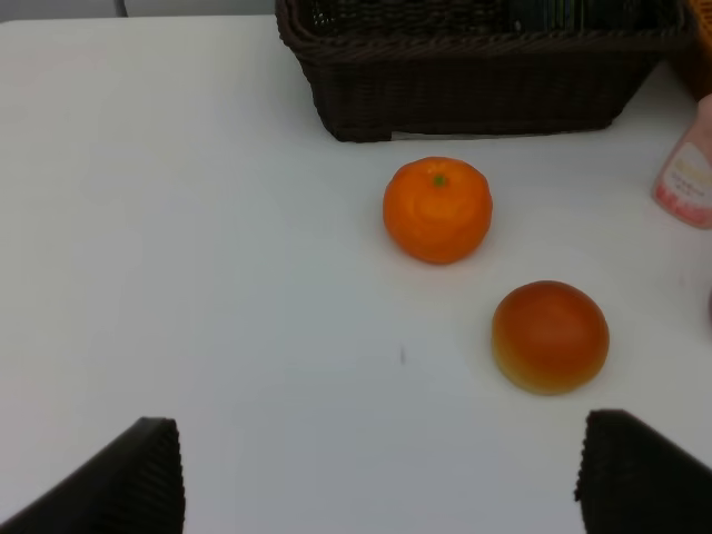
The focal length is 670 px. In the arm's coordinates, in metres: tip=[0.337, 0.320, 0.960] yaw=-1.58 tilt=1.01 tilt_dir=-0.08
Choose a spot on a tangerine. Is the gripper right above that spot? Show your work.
Tangerine: pixel (438, 208)
Spot straight below the gripper: below the image
Gap right in the image: about 0.065 m
Gap up in the image: about 0.220 m
Image right, in the arm's axes = (cos(yaw), sin(yaw)) = (cos(-1.58), sin(-1.58)) = (-0.009, -1.000)
Image up, in the arm's axes = (-sin(yaw), cos(yaw)) = (1.000, -0.009)
Move = gap right * image right + gap up * image up = 0.065 * (-0.009, -1.000) + 0.220 * (1.000, -0.009) = (0.219, -0.067) m
New position = tip + move = (0.337, 0.320) + (0.219, -0.067) = (0.556, 0.253) m
Distance to move = sqrt(0.219^2 + (-0.067)^2) = 0.229 m
Lined up (within 0.02 m)? 0.229 >= 0.02, so no
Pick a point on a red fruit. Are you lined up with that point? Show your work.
Red fruit: pixel (550, 337)
Spot straight below the gripper: below the image
Gap right in the image: about 0.115 m
Gap up in the image: about 0.127 m
Image right, in the arm's axes = (cos(yaw), sin(yaw)) = (cos(-1.58), sin(-1.58)) = (-0.009, -1.000)
Image up, in the arm's axes = (-sin(yaw), cos(yaw)) = (1.000, -0.009)
Move = gap right * image right + gap up * image up = 0.115 * (-0.009, -1.000) + 0.127 * (1.000, -0.009) = (0.126, -0.116) m
New position = tip + move = (0.337, 0.320) + (0.126, -0.116) = (0.463, 0.204) m
Distance to move = sqrt(0.126^2 + (-0.116)^2) = 0.171 m
Lined up (within 0.02 m)? 0.171 >= 0.02, so no
